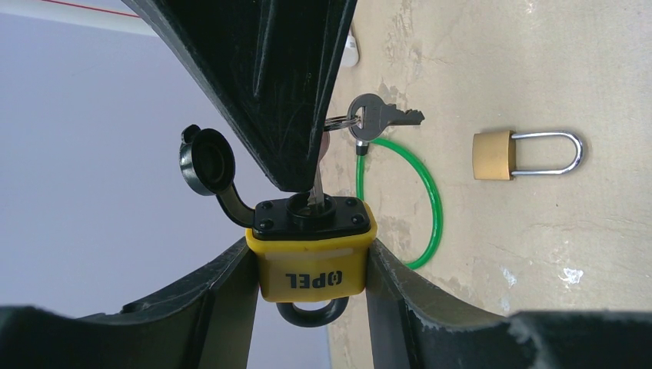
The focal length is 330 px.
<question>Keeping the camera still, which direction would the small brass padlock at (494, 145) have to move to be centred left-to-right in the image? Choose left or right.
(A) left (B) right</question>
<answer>(A)</answer>
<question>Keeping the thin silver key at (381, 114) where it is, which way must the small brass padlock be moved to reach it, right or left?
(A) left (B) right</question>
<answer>(A)</answer>
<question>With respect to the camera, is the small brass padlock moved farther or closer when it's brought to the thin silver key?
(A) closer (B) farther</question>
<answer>(A)</answer>
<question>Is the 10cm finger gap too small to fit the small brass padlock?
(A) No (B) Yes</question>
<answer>(A)</answer>
